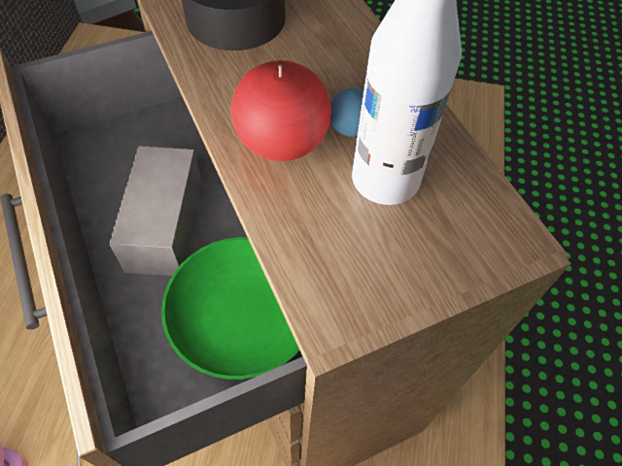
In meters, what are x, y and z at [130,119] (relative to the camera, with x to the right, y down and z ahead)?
(-0.229, -0.144, 0.698)

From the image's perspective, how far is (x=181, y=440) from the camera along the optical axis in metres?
0.444

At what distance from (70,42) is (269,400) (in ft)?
4.323

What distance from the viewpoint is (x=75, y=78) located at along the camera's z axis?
633 millimetres

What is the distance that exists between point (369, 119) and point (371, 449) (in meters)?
0.609

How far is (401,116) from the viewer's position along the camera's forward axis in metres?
0.377

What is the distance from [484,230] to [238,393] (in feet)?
0.776

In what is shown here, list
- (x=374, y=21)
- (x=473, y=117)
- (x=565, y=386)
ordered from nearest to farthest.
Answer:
(x=374, y=21) → (x=473, y=117) → (x=565, y=386)

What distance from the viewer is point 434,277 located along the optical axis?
42.8 centimetres

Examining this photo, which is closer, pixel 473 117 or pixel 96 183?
pixel 96 183

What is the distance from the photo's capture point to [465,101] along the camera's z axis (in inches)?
53.80

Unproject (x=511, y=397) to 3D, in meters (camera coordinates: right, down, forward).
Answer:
(0.644, 0.529, 1.761)

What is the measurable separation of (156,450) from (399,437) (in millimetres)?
524

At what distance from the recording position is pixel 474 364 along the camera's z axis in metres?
0.623

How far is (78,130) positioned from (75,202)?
112 millimetres

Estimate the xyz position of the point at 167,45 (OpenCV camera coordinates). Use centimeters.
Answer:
(-14.7, -19.3, 56.4)

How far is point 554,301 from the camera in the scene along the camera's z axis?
6.390 feet

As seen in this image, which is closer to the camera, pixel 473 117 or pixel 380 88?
pixel 380 88

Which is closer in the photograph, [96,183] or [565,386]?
[96,183]

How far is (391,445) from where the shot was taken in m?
0.899

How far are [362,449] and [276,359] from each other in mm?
355

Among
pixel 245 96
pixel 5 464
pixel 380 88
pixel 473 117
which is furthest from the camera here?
pixel 473 117

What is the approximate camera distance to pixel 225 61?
1.815 feet
